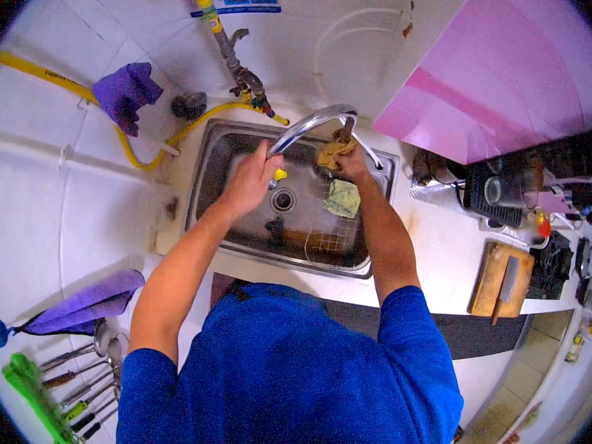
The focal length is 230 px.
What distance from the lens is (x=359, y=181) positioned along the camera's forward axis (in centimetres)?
55.4

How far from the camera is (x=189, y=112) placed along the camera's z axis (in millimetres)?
678

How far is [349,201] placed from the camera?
0.796 metres

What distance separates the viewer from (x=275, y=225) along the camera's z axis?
91.8 centimetres

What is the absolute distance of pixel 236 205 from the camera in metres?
0.366

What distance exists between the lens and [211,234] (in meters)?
0.350

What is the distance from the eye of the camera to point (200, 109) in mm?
680

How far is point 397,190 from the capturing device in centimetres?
70.8

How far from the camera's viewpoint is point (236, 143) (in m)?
0.770
